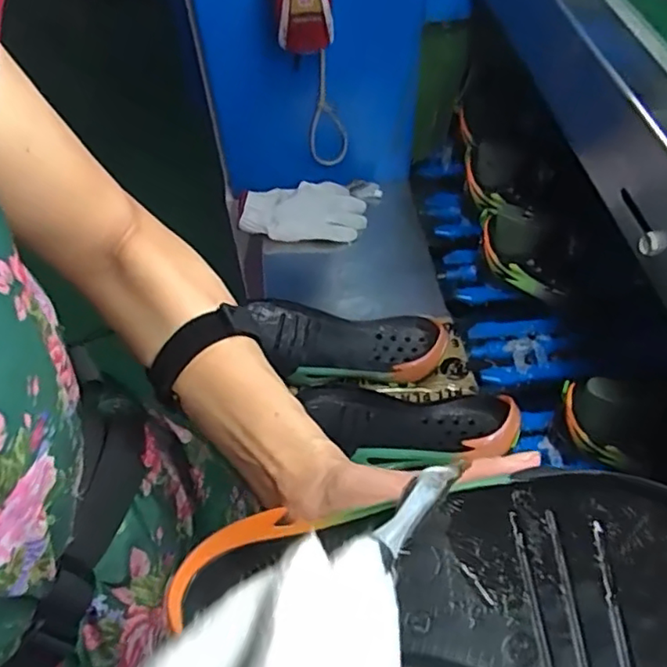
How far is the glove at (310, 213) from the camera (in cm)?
88.5
